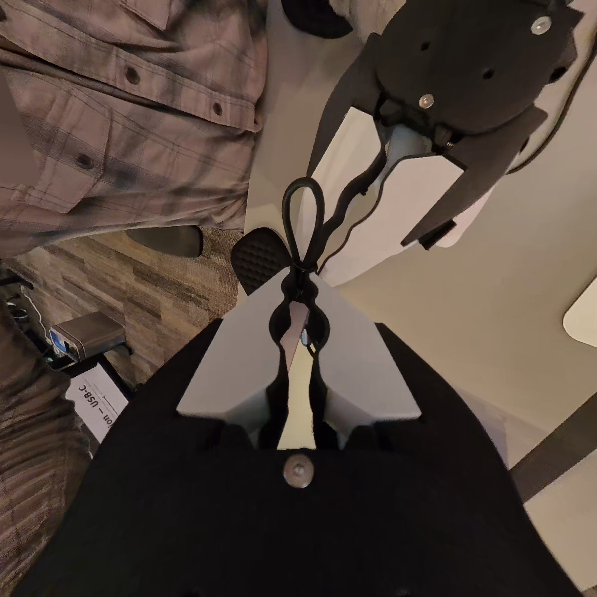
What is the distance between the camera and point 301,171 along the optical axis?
39.8cm

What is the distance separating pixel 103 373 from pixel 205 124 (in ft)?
1.771

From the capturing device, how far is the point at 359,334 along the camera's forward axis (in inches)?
3.51

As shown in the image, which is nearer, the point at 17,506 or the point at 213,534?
the point at 213,534

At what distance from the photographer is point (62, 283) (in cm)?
265.6

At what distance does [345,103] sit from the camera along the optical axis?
0.419ft

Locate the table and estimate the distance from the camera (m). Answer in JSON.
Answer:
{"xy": [436, 323], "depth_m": 0.382}

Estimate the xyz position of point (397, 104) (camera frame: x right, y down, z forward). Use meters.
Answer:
(0.047, -0.093, 0.120)

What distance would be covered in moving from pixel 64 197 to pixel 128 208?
0.070m

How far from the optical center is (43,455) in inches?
7.37

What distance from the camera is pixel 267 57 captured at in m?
0.359

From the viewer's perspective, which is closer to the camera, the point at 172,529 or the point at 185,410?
the point at 172,529

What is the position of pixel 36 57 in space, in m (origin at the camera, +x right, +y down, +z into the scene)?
(-0.209, -0.192, 0.200)

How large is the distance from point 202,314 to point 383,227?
1.809 metres

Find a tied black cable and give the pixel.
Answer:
[302, 223]

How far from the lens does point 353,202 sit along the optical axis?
0.368 metres

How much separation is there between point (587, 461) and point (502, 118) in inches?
20.00

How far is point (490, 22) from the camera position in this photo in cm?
10.1

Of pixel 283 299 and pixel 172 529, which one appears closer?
pixel 172 529
